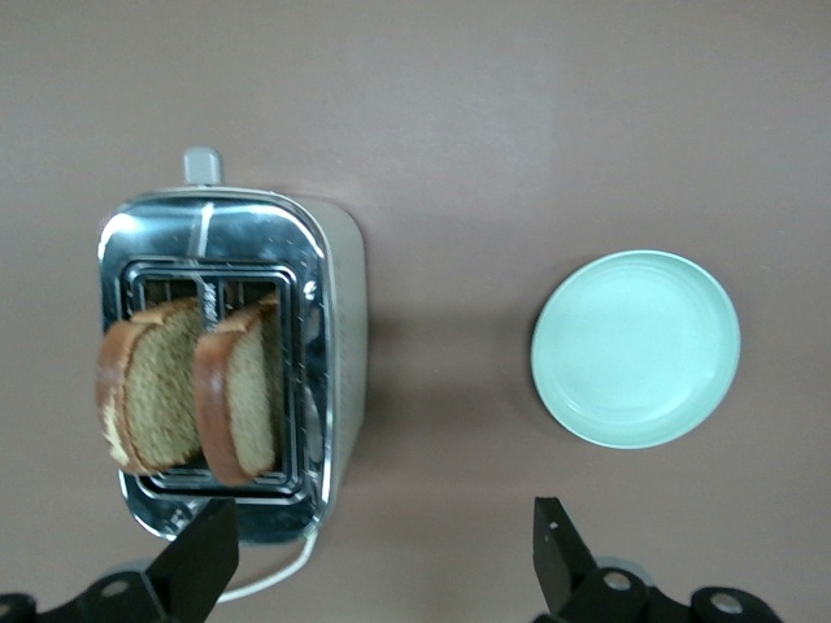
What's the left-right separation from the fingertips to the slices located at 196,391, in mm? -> left 116
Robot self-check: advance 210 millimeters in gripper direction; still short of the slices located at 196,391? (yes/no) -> No.
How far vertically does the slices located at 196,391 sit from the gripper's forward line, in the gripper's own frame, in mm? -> up 10
